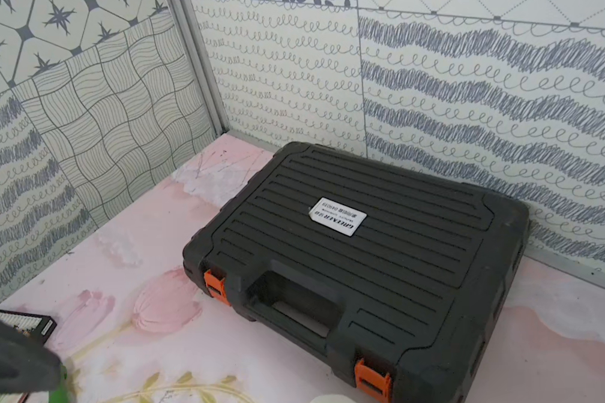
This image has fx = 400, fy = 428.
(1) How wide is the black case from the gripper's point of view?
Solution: Roughly 36.0 cm
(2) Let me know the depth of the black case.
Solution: Roughly 42.9 cm
